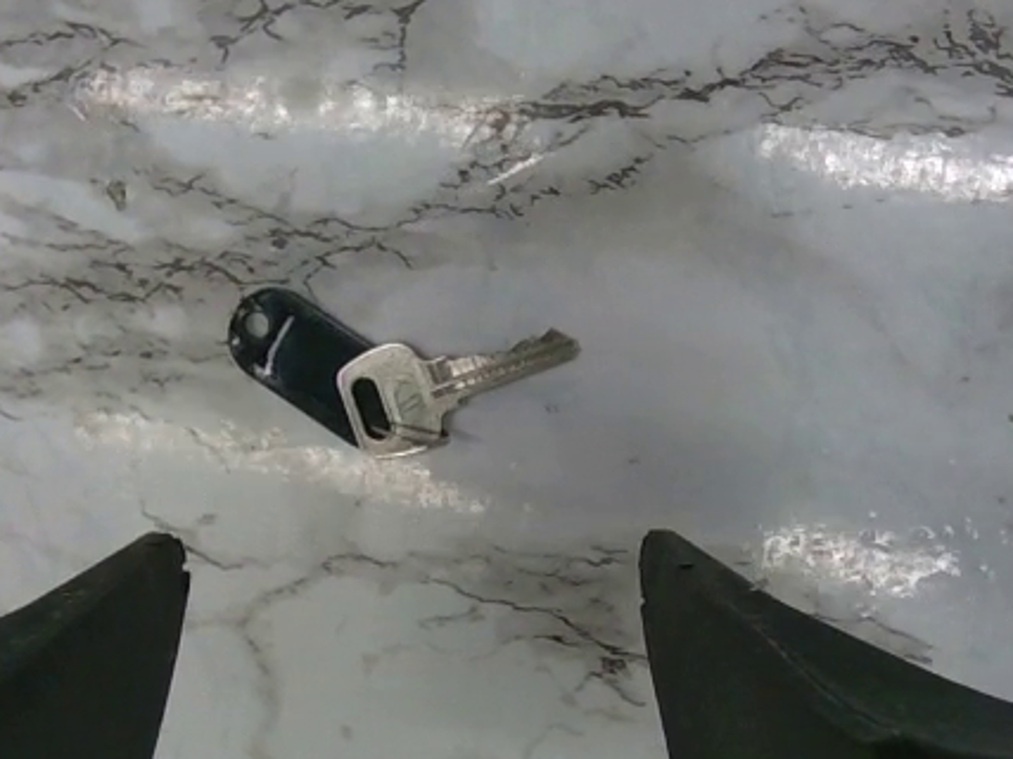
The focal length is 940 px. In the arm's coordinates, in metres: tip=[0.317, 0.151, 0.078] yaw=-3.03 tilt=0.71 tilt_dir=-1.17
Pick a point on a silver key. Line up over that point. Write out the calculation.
Silver key: at (399, 397)
Spot straight below the gripper: (488, 465)
Gap right in the image ≈ -0.019 m
Gap up in the image ≈ 0.015 m
Image right, in the arm's axes = (cos(yaw), sin(yaw)) = (cos(-3.03), sin(-3.03)) = (-0.994, -0.111)
Image up, in the arm's axes = (-sin(yaw), cos(yaw)) = (0.111, -0.994)
Move = gap right * image right + gap up * image up = -0.019 * (-0.994, -0.111) + 0.015 * (0.111, -0.994) = (0.021, -0.013) m
Target = tip + move = (0.317, 0.151) + (0.021, -0.013) = (0.338, 0.138) m
Length of the move = sqrt(0.021^2 + (-0.013)^2) = 0.025 m
Already lined up (within 0.02 m)? 0.025 >= 0.02, so no
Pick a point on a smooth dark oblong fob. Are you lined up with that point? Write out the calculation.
Smooth dark oblong fob: at (288, 345)
Spot straight below the gripper: (488, 465)
Gap right in the image ≈ -0.045 m
Gap up in the image ≈ 0.026 m
Image right, in the arm's axes = (cos(yaw), sin(yaw)) = (cos(-3.03), sin(-3.03)) = (-0.994, -0.111)
Image up, in the arm's axes = (-sin(yaw), cos(yaw)) = (0.111, -0.994)
Move = gap right * image right + gap up * image up = -0.045 * (-0.994, -0.111) + 0.026 * (0.111, -0.994) = (0.048, -0.021) m
Target = tip + move = (0.317, 0.151) + (0.048, -0.021) = (0.365, 0.130) m
Length of the move = sqrt(0.048^2 + (-0.021)^2) = 0.052 m
Lined up (within 0.02 m)? 0.052 >= 0.02, so no
